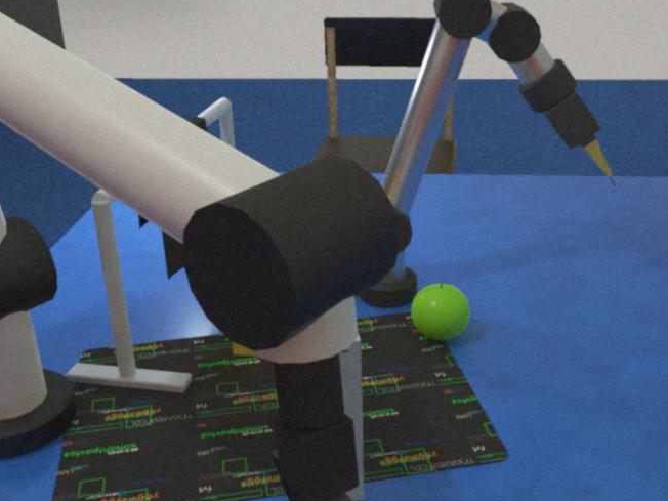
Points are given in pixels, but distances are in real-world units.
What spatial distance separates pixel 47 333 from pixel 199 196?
70.4 centimetres

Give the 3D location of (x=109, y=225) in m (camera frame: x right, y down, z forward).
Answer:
(-0.262, -0.029, 0.970)

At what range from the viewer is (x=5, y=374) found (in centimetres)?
92.6

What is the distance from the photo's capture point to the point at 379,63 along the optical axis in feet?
8.599

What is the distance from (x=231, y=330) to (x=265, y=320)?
0.132 ft

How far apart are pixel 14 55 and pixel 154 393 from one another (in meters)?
0.495

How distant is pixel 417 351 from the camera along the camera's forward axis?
3.645ft

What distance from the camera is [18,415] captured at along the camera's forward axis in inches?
37.50

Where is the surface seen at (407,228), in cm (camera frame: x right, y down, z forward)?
(10.5, -3.1, 117.4)

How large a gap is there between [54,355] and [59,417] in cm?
19.4

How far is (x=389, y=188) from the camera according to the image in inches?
45.95

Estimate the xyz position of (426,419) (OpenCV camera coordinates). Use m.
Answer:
(0.110, 0.200, 0.976)

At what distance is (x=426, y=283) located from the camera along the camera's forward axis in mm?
1295

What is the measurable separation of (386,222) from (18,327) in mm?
522

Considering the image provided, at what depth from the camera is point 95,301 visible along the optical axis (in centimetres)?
127.5

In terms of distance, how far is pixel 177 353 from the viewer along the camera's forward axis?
1.127 metres

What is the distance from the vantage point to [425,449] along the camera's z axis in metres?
0.927
